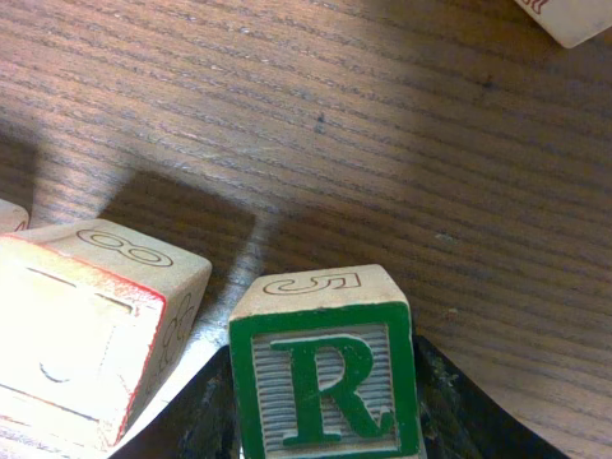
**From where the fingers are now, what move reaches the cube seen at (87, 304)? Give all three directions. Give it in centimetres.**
3.7 cm to the left, 3.2 cm up, 1.6 cm back

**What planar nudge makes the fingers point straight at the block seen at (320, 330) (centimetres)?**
0.1 cm to the right, 2.8 cm up

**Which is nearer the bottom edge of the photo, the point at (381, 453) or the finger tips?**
the point at (381, 453)

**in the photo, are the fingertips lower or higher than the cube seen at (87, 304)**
lower

